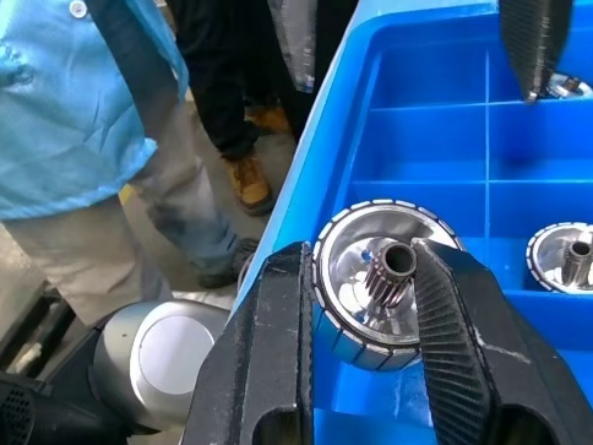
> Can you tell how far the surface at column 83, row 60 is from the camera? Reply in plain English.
Close to 0.523 m.
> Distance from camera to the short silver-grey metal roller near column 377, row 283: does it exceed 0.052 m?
yes
